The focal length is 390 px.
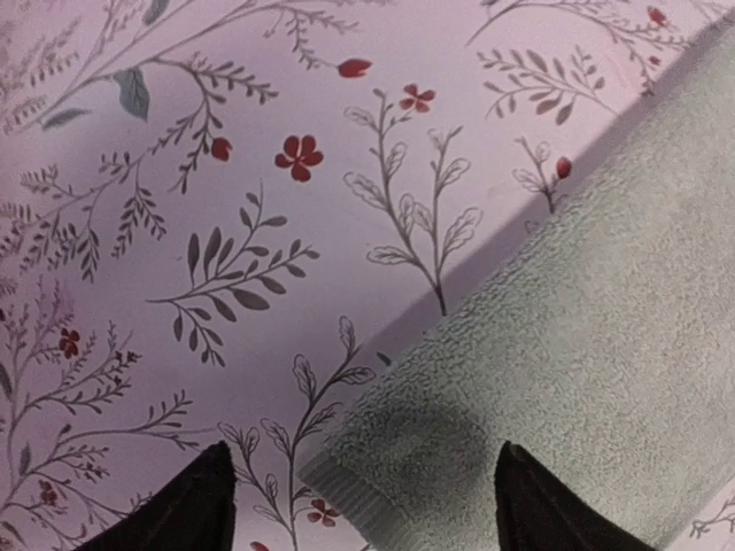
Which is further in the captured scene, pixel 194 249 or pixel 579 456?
pixel 194 249

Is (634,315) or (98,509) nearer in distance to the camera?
(634,315)

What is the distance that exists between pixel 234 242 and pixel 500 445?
0.111m

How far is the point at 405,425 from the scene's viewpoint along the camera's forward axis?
11.4 centimetres

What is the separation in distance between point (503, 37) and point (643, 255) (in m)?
0.094

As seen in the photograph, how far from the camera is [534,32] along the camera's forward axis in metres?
0.123

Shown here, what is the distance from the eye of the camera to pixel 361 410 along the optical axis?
4.64 inches

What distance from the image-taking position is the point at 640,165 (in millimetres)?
114

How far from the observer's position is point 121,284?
0.441 feet

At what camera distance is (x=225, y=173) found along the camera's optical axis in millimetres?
132

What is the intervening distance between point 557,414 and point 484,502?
3.8 centimetres

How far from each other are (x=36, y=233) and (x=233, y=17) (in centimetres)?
13.7

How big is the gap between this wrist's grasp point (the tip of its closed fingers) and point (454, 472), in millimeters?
36

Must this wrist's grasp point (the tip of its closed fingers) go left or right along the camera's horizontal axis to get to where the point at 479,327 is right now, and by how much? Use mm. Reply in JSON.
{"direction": "right", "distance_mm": 35}

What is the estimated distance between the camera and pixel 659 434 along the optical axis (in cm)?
10.3

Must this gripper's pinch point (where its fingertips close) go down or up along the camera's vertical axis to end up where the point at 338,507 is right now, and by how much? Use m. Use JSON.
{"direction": "down", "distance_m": 0.030}

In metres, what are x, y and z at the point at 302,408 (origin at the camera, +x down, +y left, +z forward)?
(0.045, 0.020, 0.122)

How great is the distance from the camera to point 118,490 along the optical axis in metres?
0.128

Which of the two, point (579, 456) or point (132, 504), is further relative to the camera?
point (132, 504)

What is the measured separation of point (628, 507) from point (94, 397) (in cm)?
21.5

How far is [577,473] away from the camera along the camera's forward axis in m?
0.106

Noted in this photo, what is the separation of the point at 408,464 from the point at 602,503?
0.074m

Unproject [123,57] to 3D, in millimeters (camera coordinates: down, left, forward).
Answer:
(-102, 115, 145)

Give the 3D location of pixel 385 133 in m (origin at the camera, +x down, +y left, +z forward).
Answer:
(-0.046, -0.007, 0.126)

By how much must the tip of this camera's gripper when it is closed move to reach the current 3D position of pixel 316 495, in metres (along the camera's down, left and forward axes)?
(0.026, 0.017, 0.026)
